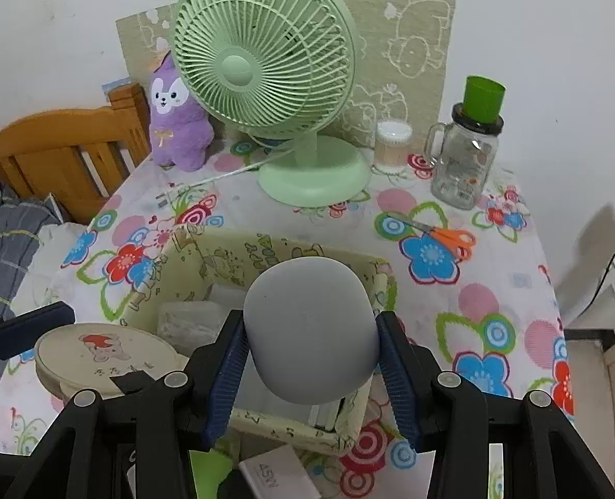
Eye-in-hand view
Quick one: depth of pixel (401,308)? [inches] 13.0 in
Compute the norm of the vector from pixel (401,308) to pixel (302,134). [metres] 0.226 m
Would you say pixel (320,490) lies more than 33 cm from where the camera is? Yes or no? no
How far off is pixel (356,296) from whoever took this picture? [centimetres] 11.1 cm
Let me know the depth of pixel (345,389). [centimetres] 10.5 cm
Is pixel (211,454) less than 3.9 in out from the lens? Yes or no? no
